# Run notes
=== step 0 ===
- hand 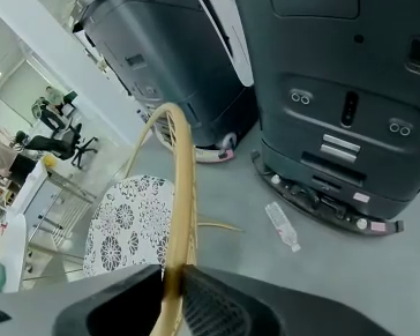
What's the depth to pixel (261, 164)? 86.2 cm
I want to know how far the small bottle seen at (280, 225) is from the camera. 73.0 cm
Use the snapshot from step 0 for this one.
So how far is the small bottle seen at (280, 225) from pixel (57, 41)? 162.2 cm
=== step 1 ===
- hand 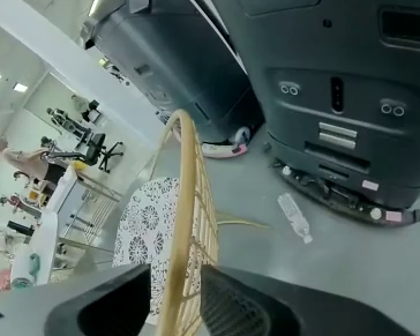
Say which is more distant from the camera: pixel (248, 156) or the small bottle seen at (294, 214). pixel (248, 156)
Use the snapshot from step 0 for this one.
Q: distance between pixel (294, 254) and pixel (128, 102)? 145.4 cm
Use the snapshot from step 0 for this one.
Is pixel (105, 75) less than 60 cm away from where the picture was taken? no
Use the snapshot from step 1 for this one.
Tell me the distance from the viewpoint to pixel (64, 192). 120.9 cm
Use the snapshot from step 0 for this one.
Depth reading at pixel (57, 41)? 70.3 cm
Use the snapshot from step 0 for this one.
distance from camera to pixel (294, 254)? 65.8 cm
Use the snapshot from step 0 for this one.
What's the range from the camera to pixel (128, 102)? 125.4 cm
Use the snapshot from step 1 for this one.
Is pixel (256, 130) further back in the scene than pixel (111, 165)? no
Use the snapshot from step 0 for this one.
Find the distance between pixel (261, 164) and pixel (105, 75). 118.9 cm
